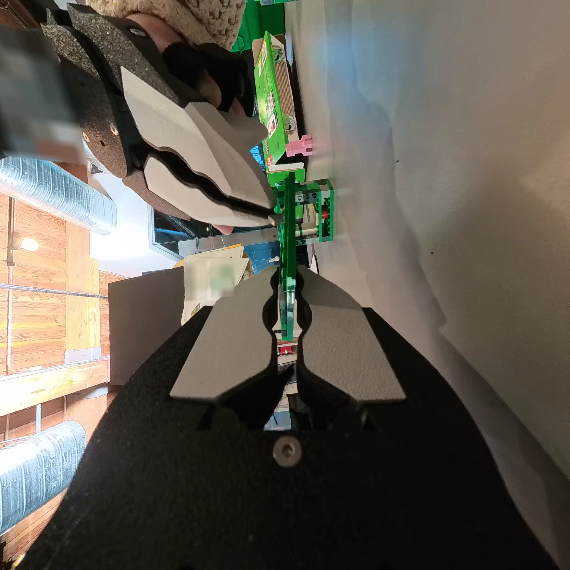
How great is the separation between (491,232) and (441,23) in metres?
0.07

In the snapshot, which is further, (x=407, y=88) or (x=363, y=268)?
(x=363, y=268)

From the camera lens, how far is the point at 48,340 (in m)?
2.55

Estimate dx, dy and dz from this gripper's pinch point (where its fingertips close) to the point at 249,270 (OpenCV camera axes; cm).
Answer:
(-8.2, -2.3, 40.0)

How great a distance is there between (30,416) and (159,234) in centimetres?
260.3

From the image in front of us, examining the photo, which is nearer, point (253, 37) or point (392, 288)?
point (392, 288)

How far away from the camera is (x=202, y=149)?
0.11m

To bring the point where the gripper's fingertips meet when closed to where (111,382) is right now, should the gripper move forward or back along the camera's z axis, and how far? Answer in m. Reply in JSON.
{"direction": "forward", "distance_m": 0.514}

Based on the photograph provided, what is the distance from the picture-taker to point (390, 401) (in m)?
0.06

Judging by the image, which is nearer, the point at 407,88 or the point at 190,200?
the point at 407,88

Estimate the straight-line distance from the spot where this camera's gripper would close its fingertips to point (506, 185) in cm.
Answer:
10.2

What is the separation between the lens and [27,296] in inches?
95.00

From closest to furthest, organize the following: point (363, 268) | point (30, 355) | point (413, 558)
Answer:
point (413, 558)
point (363, 268)
point (30, 355)

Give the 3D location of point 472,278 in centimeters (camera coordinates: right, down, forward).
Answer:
(5.7, -0.2, 7.3)

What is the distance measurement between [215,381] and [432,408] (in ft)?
0.19

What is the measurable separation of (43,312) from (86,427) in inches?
51.33

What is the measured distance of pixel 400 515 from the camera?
0.04 metres

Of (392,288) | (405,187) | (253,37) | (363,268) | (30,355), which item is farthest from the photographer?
(30,355)

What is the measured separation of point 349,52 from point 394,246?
0.439 feet

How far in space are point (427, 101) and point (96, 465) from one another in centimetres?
14.0

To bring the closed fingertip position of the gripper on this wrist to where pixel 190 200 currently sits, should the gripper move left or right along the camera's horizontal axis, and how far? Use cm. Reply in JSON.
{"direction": "left", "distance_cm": 5.6}

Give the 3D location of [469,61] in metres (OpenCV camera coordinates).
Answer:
(0.050, -0.060, 0.064)

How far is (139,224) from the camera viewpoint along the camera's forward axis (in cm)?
290.2

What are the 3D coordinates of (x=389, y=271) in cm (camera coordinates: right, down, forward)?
(5.9, -0.8, 13.5)

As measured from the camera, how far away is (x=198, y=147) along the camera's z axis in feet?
0.37

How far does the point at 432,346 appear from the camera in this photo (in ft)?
0.33

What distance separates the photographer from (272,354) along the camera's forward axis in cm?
7.6
